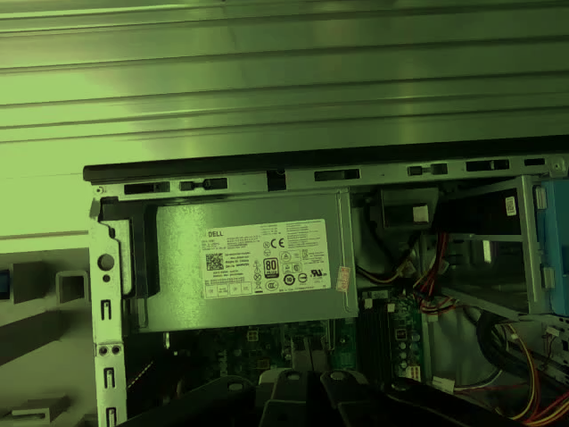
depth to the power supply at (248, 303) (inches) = 8.4
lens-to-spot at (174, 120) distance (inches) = 15.0
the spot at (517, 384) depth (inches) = 14.0
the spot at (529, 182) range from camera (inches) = 8.4
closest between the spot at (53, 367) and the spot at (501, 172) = spot at (501, 172)
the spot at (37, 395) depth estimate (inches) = 14.0
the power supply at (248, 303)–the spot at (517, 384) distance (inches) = 12.7
